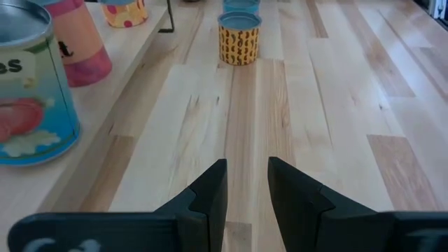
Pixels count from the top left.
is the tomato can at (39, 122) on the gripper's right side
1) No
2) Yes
1)
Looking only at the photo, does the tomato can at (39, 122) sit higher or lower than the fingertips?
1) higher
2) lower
1)
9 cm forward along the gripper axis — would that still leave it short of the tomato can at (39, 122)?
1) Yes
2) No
2)
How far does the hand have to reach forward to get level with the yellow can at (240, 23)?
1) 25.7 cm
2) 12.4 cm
1)
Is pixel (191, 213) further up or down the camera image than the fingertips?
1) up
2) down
2)
